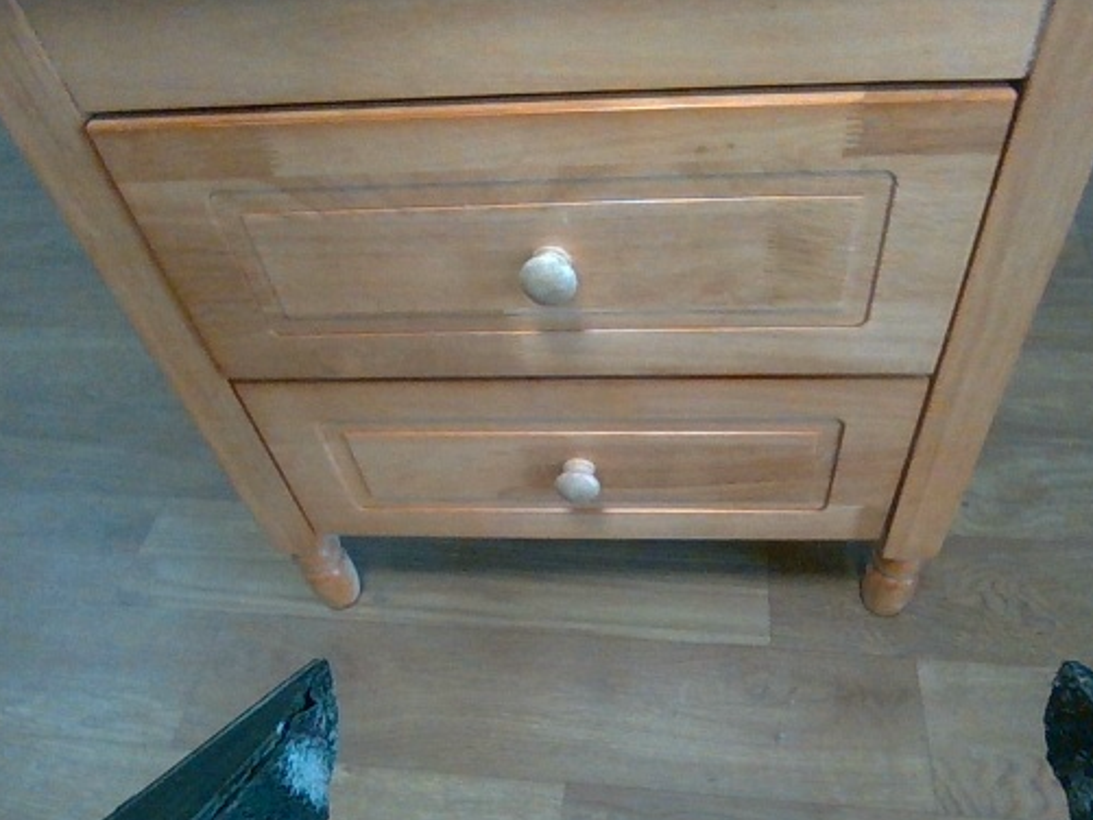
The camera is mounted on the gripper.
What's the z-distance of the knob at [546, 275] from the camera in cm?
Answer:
38.0 centimetres
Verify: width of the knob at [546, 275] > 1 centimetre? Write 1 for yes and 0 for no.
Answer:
1
